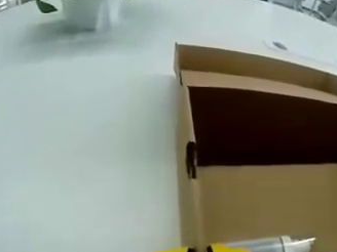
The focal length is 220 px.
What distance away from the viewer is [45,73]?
35.6 centimetres

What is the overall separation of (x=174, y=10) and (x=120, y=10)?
16.4cm

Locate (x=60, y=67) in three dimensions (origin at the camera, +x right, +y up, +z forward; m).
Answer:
(-0.205, 0.113, 0.366)

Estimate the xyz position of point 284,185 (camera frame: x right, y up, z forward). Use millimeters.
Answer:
(133, -67, 218)

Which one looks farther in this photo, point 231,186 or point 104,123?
point 104,123

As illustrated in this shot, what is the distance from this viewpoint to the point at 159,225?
7.44 inches

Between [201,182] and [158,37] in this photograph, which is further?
[158,37]

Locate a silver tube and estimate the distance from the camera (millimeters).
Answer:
(272,250), 143 millimeters

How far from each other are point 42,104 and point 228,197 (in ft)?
0.967

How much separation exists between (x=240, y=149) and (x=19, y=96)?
14.26 inches

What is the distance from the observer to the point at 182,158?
17.7cm

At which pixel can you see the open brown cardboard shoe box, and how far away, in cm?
(285, 178), 22.4 cm

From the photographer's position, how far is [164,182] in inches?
8.69

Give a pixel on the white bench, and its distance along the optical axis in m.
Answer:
(38,142), 0.250 m

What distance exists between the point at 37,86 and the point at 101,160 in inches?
8.40

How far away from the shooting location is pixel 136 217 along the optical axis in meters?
0.194

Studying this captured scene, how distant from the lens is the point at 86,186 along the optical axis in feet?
0.702

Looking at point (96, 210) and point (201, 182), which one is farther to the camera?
point (201, 182)

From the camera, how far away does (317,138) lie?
22.5 centimetres

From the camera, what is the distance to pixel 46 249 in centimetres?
16.4
